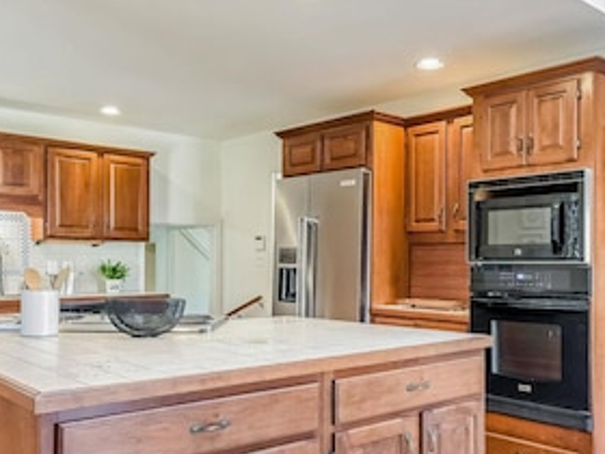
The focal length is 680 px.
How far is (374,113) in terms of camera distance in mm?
4493

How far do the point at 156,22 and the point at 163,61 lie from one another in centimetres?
68

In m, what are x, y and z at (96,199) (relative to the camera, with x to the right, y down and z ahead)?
(-1.70, -0.21, 5.61)

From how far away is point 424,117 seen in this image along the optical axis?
14.8 feet

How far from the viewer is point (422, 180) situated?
4.51 metres

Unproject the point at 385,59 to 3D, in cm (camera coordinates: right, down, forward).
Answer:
(48, -96, 403)

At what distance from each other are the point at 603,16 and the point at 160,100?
10.2 ft

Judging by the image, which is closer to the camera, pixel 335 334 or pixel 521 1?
pixel 335 334

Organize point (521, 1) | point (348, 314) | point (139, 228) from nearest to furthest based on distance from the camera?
point (521, 1) → point (348, 314) → point (139, 228)

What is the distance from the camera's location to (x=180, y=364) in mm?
1740

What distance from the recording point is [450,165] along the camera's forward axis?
14.3 ft

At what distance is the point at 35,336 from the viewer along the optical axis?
7.21ft

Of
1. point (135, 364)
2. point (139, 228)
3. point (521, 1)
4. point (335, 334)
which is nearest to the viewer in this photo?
point (135, 364)

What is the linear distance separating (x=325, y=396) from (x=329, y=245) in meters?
2.71

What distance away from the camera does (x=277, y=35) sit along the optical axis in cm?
365

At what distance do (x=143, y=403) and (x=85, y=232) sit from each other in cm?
424

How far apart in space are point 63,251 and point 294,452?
4.41m

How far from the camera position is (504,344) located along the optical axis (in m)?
3.57

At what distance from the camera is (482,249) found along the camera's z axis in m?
3.65

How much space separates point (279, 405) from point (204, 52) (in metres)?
2.65

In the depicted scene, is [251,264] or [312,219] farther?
[251,264]

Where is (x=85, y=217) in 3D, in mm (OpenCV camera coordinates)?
(-1770, -67, 5541)

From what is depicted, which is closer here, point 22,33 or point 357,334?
point 357,334
